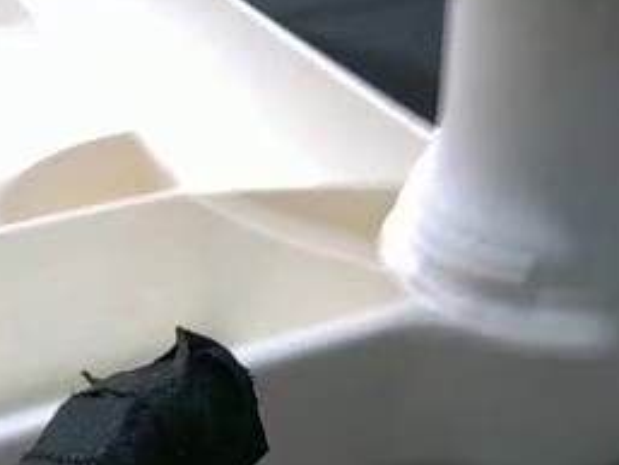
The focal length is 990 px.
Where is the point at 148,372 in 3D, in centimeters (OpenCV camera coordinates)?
(-1.5, 1.3, 9.5)

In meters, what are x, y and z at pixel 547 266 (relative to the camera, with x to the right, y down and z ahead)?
(0.040, 0.006, 0.160)

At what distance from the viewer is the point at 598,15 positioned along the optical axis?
141 mm

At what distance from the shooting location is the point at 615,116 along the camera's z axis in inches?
5.94

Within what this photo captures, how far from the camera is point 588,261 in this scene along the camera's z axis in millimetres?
160

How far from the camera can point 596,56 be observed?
0.145m

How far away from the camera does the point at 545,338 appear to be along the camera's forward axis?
0.158 meters

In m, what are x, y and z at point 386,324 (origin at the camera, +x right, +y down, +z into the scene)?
(0.012, 0.015, 0.156)

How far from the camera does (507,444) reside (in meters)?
0.165

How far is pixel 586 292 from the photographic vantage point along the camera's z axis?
0.528ft

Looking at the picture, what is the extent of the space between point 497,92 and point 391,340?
4.4 cm

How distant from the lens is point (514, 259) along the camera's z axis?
16.1 centimetres

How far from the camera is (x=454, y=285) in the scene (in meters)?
0.163
